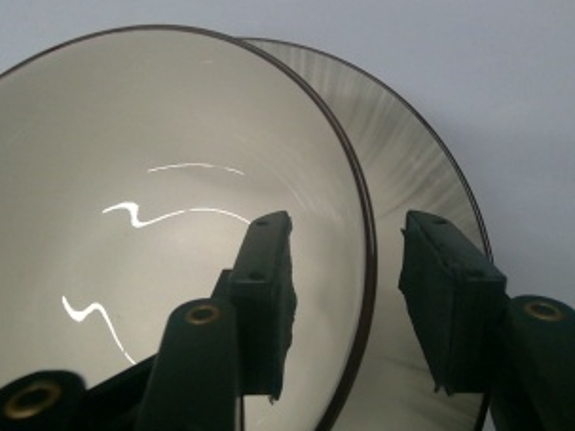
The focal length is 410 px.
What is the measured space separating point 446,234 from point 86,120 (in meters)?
0.12

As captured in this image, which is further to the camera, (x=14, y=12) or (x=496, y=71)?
(x=14, y=12)

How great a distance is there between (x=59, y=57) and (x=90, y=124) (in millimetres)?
23

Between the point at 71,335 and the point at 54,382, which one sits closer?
the point at 54,382

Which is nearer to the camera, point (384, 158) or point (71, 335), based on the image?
point (384, 158)

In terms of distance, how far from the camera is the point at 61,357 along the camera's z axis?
0.16 metres

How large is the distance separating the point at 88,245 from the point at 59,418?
5.01 inches

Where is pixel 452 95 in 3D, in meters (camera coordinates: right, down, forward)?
(0.064, -0.047, 0.157)

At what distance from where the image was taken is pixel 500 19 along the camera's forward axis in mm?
162

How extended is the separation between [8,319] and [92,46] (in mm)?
99

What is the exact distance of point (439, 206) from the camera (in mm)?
125

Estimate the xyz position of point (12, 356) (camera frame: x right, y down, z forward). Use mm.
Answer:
(-93, 48, 145)

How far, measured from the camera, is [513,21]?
16.1cm

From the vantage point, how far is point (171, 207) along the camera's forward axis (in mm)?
165

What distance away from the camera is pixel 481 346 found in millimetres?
71

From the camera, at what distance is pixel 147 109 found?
0.484 feet

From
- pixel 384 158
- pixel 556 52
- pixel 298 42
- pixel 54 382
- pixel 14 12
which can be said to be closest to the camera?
pixel 54 382

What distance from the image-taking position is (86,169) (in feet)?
0.51

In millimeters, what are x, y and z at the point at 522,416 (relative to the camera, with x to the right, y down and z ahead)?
(35, 30, 58)

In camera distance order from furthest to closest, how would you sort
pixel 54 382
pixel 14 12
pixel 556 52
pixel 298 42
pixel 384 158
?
pixel 14 12
pixel 298 42
pixel 556 52
pixel 384 158
pixel 54 382

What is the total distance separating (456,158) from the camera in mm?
150

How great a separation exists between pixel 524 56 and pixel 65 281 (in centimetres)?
20.0
